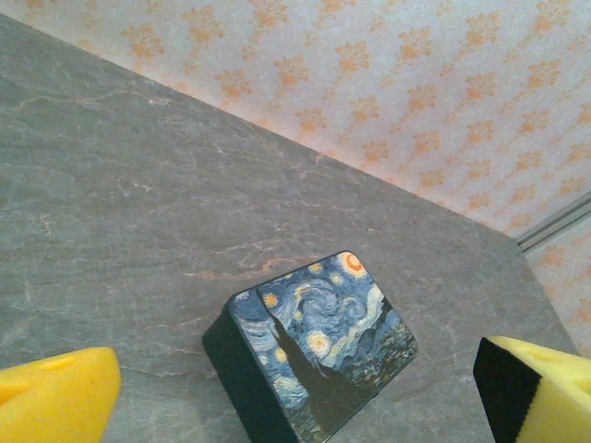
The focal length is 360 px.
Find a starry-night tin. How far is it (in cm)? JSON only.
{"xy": [307, 345], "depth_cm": 30.1}
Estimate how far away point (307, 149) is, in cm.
63.7
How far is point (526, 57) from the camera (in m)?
0.561
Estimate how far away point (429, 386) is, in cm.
44.3
